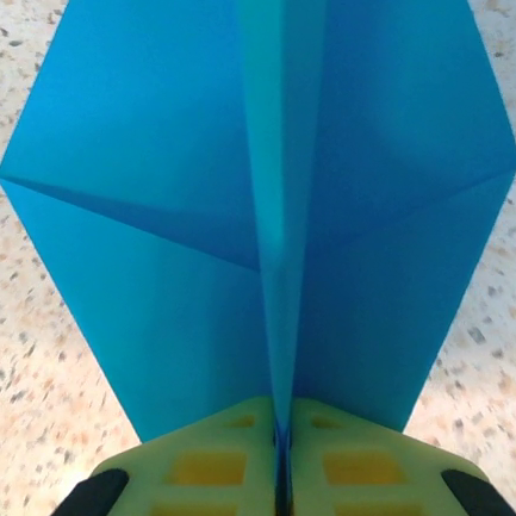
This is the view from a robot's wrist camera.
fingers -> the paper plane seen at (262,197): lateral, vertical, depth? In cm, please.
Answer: 0.3 cm to the left, 4.6 cm up, 0.2 cm forward
